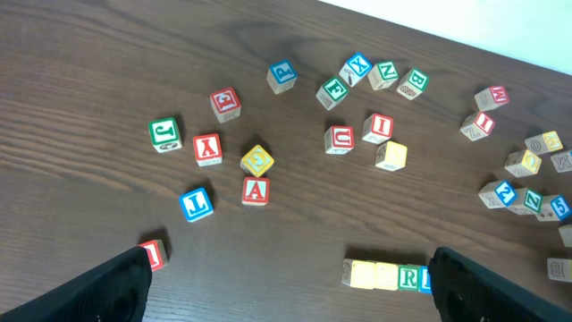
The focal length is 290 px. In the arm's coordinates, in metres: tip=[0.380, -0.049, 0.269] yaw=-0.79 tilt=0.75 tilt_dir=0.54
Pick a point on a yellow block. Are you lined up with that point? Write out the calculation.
Yellow block: at (386, 269)
Where the gripper would land if lowered straight down: (237, 247)
Error right in the image ≈ 0.180 m
Error up in the image ≈ -0.025 m
Image right, in the arm's axes = (cos(yaw), sin(yaw)) = (cos(-0.79), sin(-0.79)) = (0.704, -0.710)
Image up, in the arm's axes = (-sin(yaw), cos(yaw)) = (0.710, 0.704)
Move = error right × image right + error up × image up = 0.180 × (0.704, -0.710) + (-0.025) × (0.710, 0.704) = (0.109, -0.145) m
Target = tip + move = (0.380, -0.049) + (0.109, -0.145) = (0.489, -0.194) m
Length of the move = √(0.109² + (-0.145)²) = 0.181 m
Lined up (within 0.02 m)? 0.181 ≥ 0.02, so no
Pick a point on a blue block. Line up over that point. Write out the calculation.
Blue block: at (193, 200)
Where the gripper would land if lowered straight down: (237, 247)
Error right in the image ≈ -0.054 m
Error up in the image ≈ 0.051 m
Image right, in the arm's axes = (cos(yaw), sin(yaw)) = (cos(-0.79), sin(-0.79)) = (0.704, -0.710)
Image up, in the arm's axes = (-sin(yaw), cos(yaw)) = (0.710, 0.704)
Move = error right × image right + error up × image up = -0.054 × (0.704, -0.710) + 0.051 × (0.710, 0.704) = (-0.002, 0.074) m
Target = tip + move = (0.380, -0.049) + (-0.002, 0.074) = (0.378, 0.025) m
Length of the move = √((-0.002)² + 0.074²) = 0.074 m
Already lined up (within 0.02 m)? 0.074 ≥ 0.02, so no
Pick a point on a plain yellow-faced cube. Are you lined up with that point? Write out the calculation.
Plain yellow-faced cube: at (391, 151)
Where the gripper would land if lowered straight down: (237, 247)
Error right in the image ≈ 0.198 m
Error up in the image ≈ 0.127 m
Image right, in the arm's axes = (cos(yaw), sin(yaw)) = (cos(-0.79), sin(-0.79)) = (0.704, -0.710)
Image up, in the arm's axes = (-sin(yaw), cos(yaw)) = (0.710, 0.704)
Move = error right × image right + error up × image up = 0.198 × (0.704, -0.710) + 0.127 × (0.710, 0.704) = (0.230, -0.051) m
Target = tip + move = (0.380, -0.049) + (0.230, -0.051) = (0.610, -0.100) m
Length of the move = √(0.230² + (-0.051)²) = 0.236 m
Lined up (within 0.02 m)? 0.236 ≥ 0.02, so no
